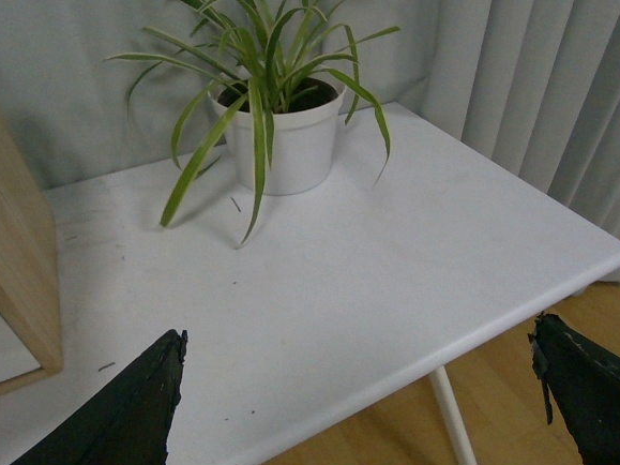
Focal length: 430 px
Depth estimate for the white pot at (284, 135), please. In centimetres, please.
roughly 51.8 centimetres
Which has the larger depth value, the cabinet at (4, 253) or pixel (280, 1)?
pixel (280, 1)
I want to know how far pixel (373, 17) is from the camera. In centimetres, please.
roughly 64.4 centimetres
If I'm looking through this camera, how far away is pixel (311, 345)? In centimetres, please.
roughly 41.4 centimetres
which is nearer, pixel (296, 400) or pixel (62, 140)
pixel (296, 400)
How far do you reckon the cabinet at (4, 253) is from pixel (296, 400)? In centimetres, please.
roughly 26.9 centimetres
